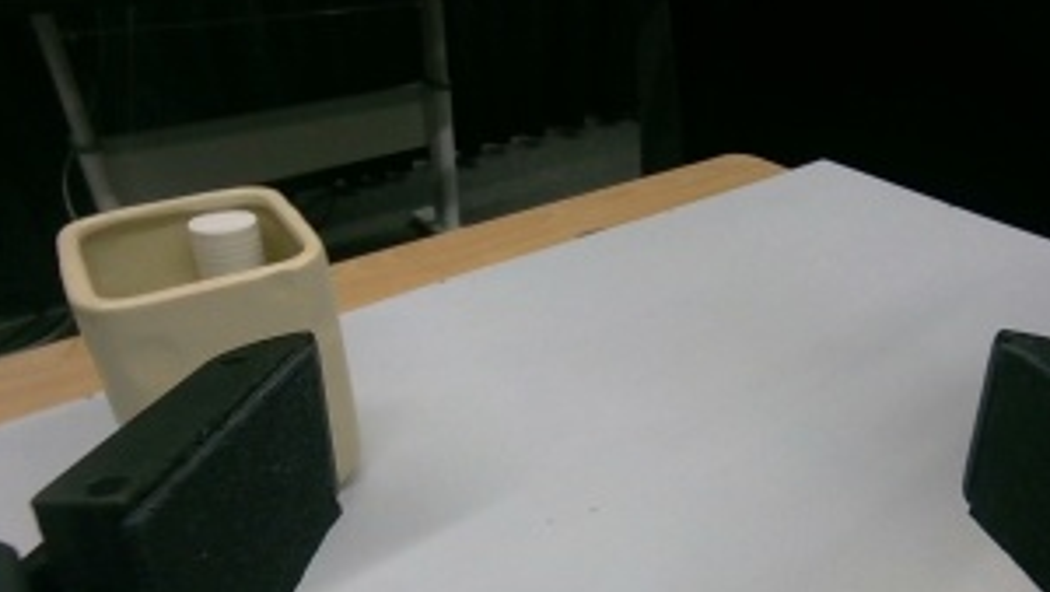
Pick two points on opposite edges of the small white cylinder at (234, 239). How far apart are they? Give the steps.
Actual size ≈ 2.6 cm
Edges: (192, 250), (260, 234)
Size in the image = √((260 − 192)² + (250 − 234)²) = 70 px
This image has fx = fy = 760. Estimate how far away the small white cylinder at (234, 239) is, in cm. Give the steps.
Depth = focal length × actual size / size in the image = 760 × 2.6 / 70 = 28.2 cm
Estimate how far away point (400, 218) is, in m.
2.180
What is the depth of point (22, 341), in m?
1.609
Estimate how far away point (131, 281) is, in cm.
30.1
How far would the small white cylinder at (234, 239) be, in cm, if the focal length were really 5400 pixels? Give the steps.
Depth = focal length × actual size / size in the image = 5400 × 2.6 / 70 = 200.6 cm
